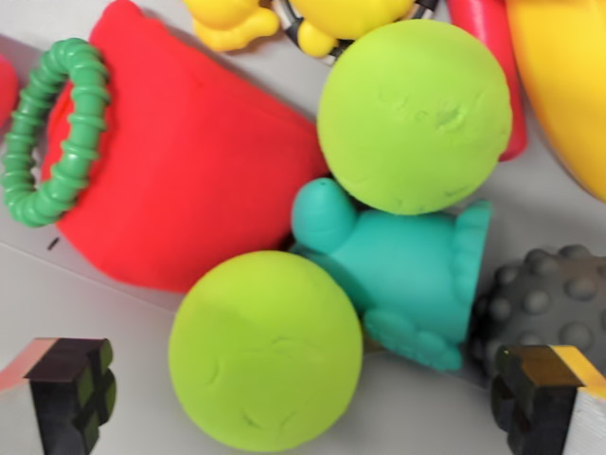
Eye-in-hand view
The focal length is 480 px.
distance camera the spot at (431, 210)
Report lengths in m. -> 0.155 m
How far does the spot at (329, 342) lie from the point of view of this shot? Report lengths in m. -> 0.136 m
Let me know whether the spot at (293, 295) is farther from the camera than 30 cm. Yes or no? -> no
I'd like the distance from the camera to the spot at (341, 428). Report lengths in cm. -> 17.0 cm
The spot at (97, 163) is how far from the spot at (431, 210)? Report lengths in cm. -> 10.0 cm
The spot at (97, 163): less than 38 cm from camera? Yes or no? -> yes
